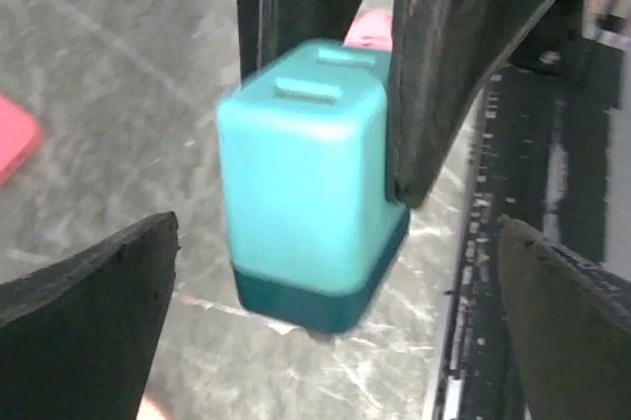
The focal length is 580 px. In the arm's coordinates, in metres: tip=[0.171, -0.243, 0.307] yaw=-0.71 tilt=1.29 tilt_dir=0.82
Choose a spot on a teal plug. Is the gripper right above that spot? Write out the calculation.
Teal plug: pixel (316, 226)
Spot straight below the gripper: (336, 227)
Offset right in the image ≈ -0.007 m
Offset up in the image ≈ -0.014 m
Image right, in the arm's axes = (cos(yaw), sin(yaw)) = (cos(-0.71), sin(-0.71)) = (0.758, -0.652)
Image up, in the arm's axes = (-sin(yaw), cos(yaw)) = (0.652, 0.758)
Move = offset right · image right + offset up · image up = -0.007 · (0.758, -0.652) + (-0.014) · (0.652, 0.758) = (-0.014, -0.006) m
Goal = tip + move = (0.171, -0.243) + (-0.014, -0.006) = (0.157, -0.249) m
Length of the move = √((-0.014)² + (-0.006)²) = 0.015 m
Lined up (within 0.02 m)? 0.015 < 0.02, so yes
